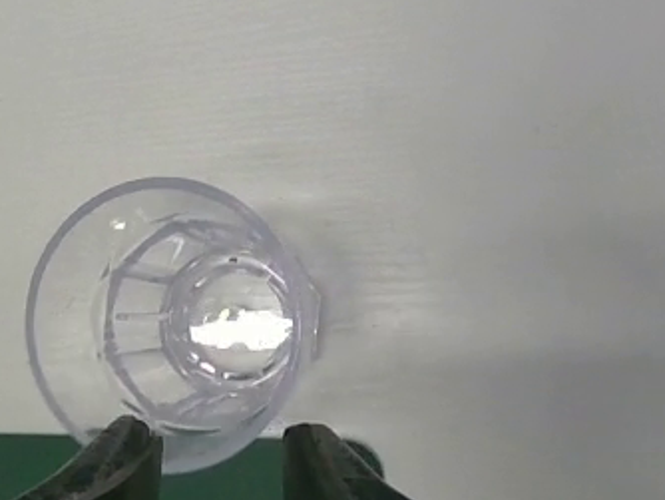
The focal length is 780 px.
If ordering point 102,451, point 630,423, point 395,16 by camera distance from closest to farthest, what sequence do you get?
1. point 102,451
2. point 630,423
3. point 395,16

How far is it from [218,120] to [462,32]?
3.81 inches

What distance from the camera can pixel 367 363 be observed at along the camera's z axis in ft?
0.974

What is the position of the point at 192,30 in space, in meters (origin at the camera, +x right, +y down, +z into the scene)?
(-0.057, -0.087, 0.317)

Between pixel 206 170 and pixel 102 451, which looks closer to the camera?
pixel 102 451

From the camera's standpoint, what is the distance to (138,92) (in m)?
0.318

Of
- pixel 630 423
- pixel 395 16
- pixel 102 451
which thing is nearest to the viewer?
pixel 102 451

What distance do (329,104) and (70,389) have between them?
0.498ft

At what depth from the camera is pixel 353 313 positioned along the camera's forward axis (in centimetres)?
29.9

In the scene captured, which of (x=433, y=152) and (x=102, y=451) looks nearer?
(x=102, y=451)

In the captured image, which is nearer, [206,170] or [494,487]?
[494,487]

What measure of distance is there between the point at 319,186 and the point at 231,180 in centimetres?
3.5

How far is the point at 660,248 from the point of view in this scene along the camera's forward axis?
0.943 ft

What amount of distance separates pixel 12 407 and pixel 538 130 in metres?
0.235

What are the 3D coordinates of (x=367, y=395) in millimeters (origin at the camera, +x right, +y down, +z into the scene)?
(13, 55, 296)

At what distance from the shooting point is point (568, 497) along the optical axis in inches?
11.16

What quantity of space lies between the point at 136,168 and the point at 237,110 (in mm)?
47

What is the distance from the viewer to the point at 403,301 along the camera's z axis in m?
0.297

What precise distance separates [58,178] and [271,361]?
0.390 feet

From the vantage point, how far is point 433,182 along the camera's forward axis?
0.983 feet

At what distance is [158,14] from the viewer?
0.320 metres

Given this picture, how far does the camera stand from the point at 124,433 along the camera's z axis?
0.401ft

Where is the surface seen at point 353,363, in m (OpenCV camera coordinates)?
(0.008, 0.043, 0.297)
